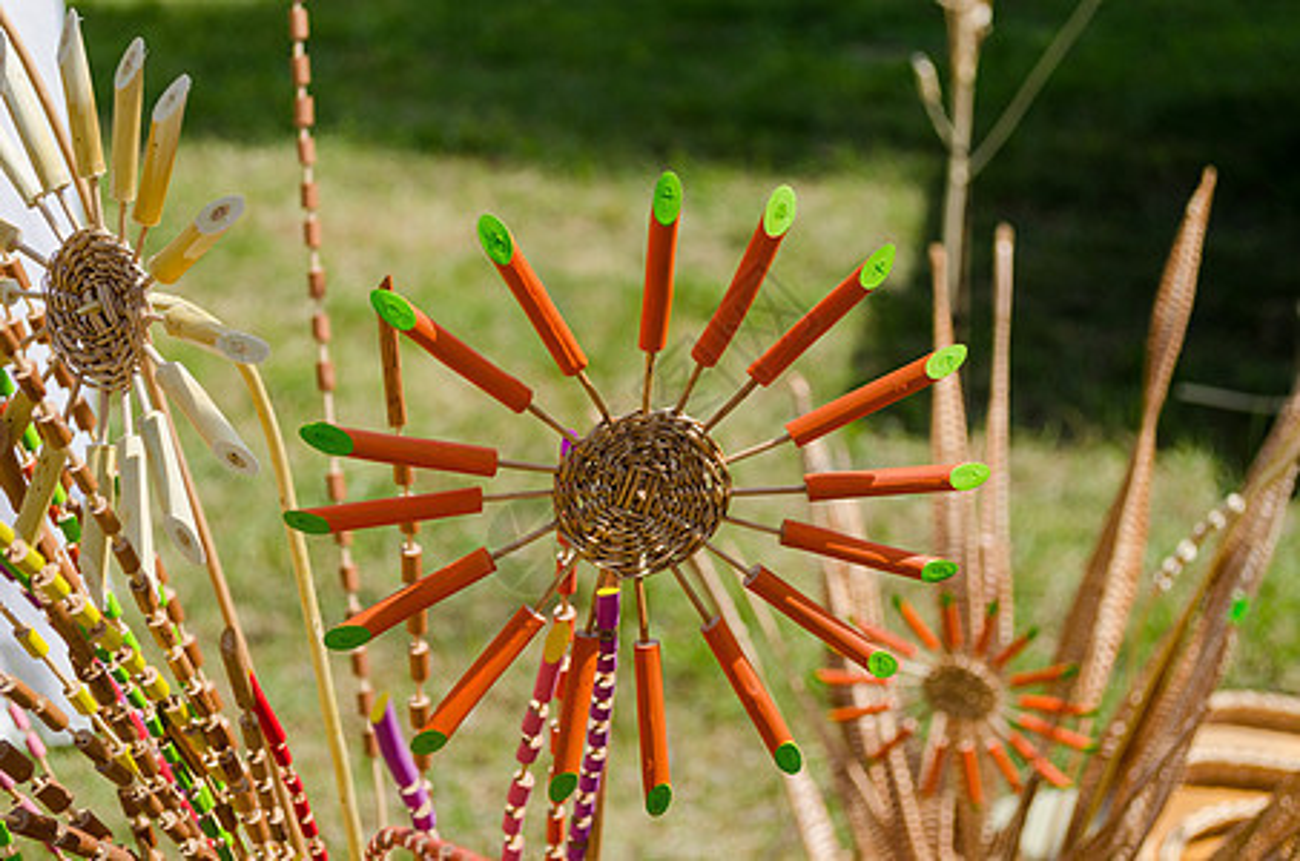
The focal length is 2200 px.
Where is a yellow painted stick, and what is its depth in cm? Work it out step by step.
Location: (81, 99)
Edge pixels: (70, 10), (93, 176)
Apparent size = sqrt((93 - 70)^2 + (176 - 10)^2) = 168 px
Physical size ≈ 5.0 cm
Depth = focal length * physical size / apparent size = 2200 * 5.0 / 168 = 65.5 cm
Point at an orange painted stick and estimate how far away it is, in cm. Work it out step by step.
Location: (385, 512)
Edge pixels: (285, 520), (480, 500)
Apparent size = sqrt((480 - 285)^2 + (520 - 500)^2) = 196 px
Physical size ≈ 5.6 cm
Depth = focal length * physical size / apparent size = 2200 * 5.6 / 196 = 62.9 cm
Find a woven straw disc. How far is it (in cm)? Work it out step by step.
Location: (641, 492)
Edge pixels: (561, 532), (721, 454)
Apparent size = sqrt((721 - 561)^2 + (532 - 454)^2) = 178 px
Physical size ≈ 5.4 cm
Depth = focal length * physical size / apparent size = 2200 * 5.4 / 178 = 66.7 cm
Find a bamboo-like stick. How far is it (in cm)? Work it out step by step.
Location: (658, 276)
Edge pixels: (644, 411), (670, 170)
Apparent size = sqrt((670 - 644)^2 + (411 - 170)^2) = 242 px
Physical size ≈ 7.1 cm
Depth = focal length * physical size / apparent size = 2200 * 7.1 / 242 = 64.5 cm
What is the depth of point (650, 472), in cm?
66.3
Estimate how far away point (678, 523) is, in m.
0.669
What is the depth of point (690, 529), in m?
0.671
